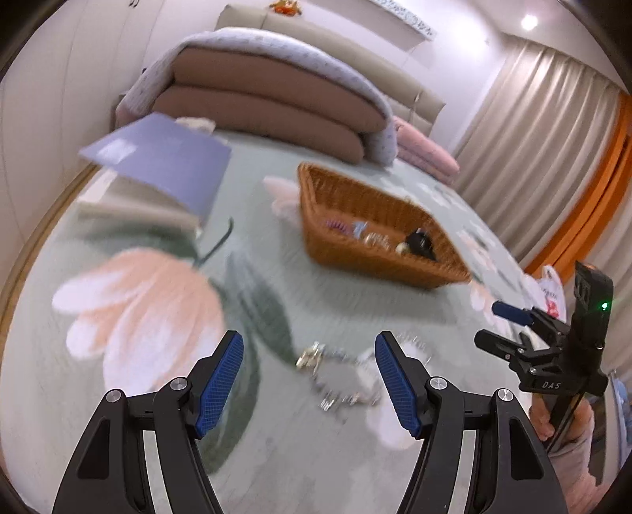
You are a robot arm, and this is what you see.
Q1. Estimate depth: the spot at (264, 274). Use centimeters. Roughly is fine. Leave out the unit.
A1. 25

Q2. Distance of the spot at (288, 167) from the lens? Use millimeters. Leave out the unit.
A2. 481

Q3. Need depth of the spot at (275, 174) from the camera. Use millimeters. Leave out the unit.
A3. 434

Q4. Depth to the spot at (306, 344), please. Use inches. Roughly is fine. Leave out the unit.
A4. 9

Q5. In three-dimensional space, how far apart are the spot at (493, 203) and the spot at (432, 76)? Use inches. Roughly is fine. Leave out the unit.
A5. 50

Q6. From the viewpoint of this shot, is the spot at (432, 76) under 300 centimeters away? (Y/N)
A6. Y.

